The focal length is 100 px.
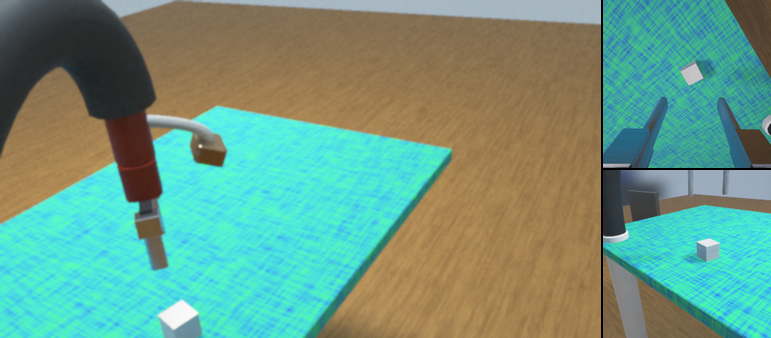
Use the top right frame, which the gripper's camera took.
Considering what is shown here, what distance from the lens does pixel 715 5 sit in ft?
0.710

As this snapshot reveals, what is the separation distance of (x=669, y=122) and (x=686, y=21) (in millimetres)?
304

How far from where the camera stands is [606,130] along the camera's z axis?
0.375 m

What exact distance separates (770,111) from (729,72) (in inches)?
8.21

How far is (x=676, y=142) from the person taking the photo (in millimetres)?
390

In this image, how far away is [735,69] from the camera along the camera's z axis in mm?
270

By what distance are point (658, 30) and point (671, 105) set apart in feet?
0.694

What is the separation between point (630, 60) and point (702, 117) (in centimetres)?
27.2

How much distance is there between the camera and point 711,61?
0.265 meters

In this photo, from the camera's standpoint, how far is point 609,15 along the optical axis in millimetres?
236

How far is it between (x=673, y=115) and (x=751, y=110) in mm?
260

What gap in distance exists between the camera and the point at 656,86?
30.0 centimetres

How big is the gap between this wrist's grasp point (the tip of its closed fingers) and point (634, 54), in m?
0.216

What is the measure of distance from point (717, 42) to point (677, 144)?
0.387m

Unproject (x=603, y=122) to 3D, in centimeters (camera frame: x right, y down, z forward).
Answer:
(-27.9, 13.1, 36.2)

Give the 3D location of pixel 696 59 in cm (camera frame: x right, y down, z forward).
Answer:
(2.5, -6.5, 26.4)

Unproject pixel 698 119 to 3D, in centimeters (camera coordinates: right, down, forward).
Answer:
(4.1, 12.0, 34.3)

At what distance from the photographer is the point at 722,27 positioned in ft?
0.761

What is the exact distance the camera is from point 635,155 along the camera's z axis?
0.065 m
